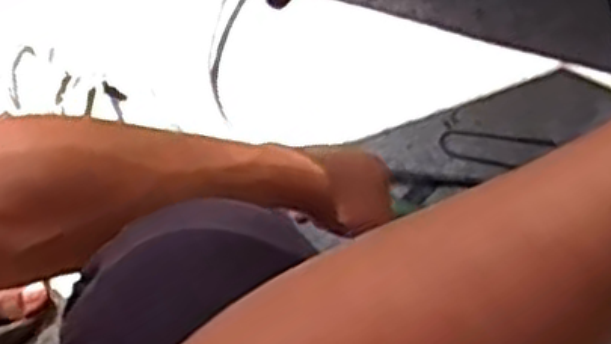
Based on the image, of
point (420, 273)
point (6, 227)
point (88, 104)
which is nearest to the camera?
point (420, 273)

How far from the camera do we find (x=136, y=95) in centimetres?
98.4

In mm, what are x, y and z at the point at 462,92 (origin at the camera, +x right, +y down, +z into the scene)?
(158, -80, 1001)

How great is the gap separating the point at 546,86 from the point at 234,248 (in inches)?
26.27

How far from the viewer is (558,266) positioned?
30.9cm

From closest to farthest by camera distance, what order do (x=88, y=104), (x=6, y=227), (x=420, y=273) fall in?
(x=420, y=273)
(x=6, y=227)
(x=88, y=104)

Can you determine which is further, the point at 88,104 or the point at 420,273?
the point at 88,104

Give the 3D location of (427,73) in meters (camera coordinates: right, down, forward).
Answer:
(0.123, -0.100, 1.003)

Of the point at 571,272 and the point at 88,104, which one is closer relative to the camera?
the point at 571,272

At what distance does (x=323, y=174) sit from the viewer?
0.70 meters

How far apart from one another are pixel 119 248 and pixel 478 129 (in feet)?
1.99

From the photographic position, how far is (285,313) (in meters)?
0.31

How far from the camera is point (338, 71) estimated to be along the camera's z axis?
1.01 meters

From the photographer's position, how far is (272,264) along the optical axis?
0.40 metres

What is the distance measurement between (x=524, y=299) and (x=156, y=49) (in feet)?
2.43

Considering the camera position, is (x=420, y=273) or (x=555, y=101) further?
(x=555, y=101)

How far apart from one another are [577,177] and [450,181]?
2.046 ft

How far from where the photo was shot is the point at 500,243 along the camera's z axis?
310 mm

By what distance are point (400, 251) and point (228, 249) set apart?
10.8cm

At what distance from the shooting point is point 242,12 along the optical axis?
99.8 cm

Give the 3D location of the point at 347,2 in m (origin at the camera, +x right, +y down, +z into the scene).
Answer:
(0.044, -0.175, 1.025)

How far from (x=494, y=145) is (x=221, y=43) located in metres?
0.29

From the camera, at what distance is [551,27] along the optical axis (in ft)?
3.31
